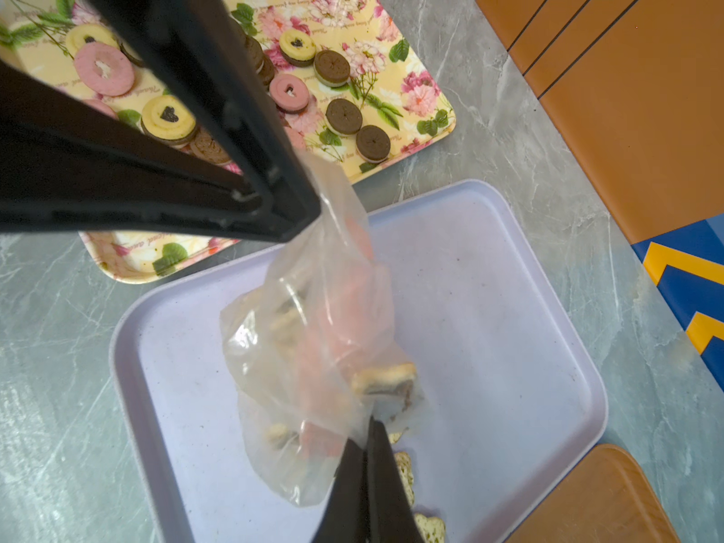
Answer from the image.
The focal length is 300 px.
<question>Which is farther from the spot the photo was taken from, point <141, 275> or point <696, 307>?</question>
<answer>point <696, 307></answer>
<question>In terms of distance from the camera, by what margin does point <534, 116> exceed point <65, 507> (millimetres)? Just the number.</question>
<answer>188</answer>
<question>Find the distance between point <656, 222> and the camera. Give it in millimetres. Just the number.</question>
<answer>328</answer>
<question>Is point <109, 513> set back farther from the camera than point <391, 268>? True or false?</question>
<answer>false</answer>
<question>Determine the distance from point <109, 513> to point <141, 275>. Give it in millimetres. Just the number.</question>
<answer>115</answer>
